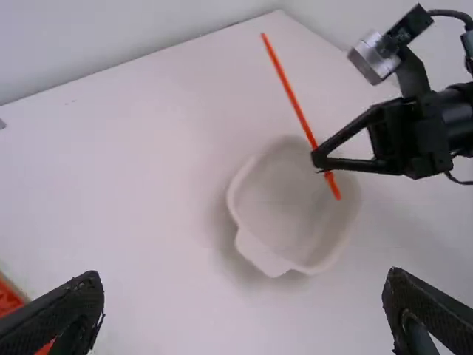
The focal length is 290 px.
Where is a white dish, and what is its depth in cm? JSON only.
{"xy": [293, 223], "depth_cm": 37.0}
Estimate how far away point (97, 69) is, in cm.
43.0
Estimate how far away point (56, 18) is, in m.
0.336
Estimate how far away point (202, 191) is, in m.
0.355
